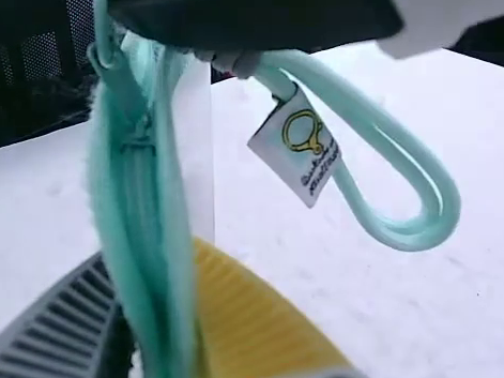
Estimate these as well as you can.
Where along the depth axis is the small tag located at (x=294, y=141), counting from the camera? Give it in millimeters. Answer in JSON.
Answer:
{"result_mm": 156}
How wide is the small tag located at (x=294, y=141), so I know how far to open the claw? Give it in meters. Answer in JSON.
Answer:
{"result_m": 0.022}
